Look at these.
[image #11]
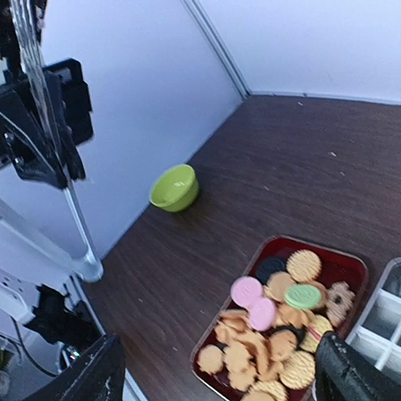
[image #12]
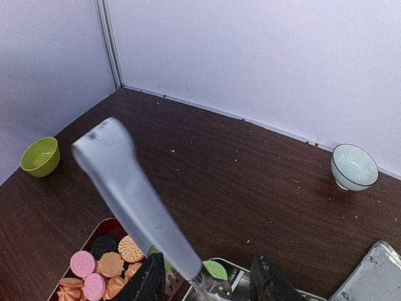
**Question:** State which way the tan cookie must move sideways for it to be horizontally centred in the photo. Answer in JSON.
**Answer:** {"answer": "right"}

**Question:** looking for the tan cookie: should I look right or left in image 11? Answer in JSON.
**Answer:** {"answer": "right"}

